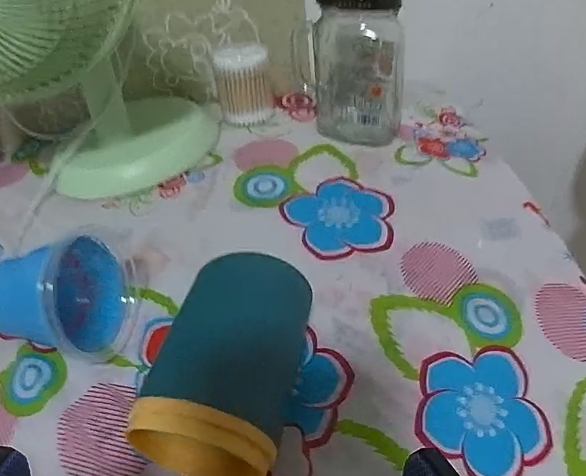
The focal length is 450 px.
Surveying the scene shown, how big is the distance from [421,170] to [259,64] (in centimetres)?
18.3

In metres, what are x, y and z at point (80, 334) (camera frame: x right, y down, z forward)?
(-0.129, 0.056, 0.245)

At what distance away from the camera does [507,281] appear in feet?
0.927

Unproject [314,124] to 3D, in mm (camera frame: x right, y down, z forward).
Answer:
(25, -117, 448)

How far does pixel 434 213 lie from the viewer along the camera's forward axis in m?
0.336

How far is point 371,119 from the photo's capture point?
1.269ft

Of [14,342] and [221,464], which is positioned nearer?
[221,464]

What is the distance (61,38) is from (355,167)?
25.5 centimetres

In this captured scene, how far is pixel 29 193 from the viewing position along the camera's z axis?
39.6 centimetres

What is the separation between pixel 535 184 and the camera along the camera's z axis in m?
0.646

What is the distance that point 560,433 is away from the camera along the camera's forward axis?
0.198 m

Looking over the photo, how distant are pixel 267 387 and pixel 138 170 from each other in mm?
265

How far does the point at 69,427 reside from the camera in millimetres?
207

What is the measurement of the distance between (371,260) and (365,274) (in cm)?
1.5

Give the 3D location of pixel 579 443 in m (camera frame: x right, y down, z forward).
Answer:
(0.168, 0.102, 0.193)

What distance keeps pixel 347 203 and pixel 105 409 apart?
229 millimetres

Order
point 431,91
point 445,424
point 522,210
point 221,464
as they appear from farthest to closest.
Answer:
point 431,91
point 522,210
point 445,424
point 221,464

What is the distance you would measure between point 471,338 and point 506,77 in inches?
17.18

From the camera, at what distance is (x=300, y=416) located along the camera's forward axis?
214mm

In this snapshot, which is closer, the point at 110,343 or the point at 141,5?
the point at 110,343

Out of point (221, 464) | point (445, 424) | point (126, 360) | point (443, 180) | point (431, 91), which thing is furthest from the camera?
point (431, 91)

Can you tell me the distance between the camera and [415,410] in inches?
8.45

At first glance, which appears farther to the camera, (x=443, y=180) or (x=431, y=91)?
(x=431, y=91)
